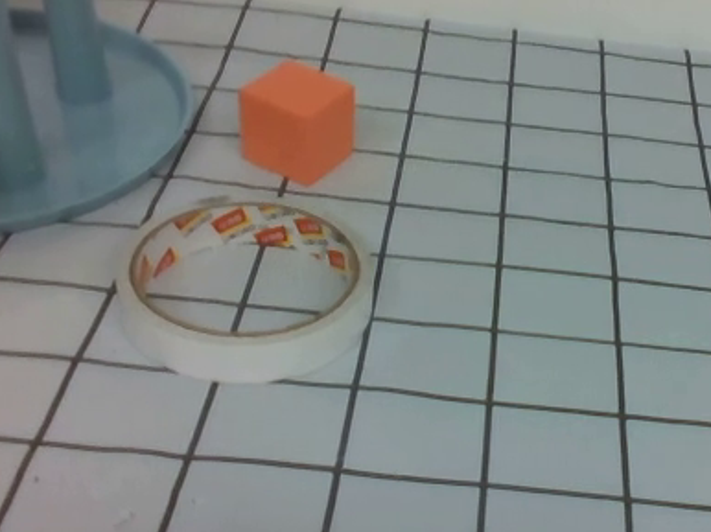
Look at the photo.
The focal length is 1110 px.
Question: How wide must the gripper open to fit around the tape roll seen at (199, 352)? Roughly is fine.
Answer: about 8 centimetres

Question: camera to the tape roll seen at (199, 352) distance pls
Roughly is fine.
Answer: about 34 centimetres

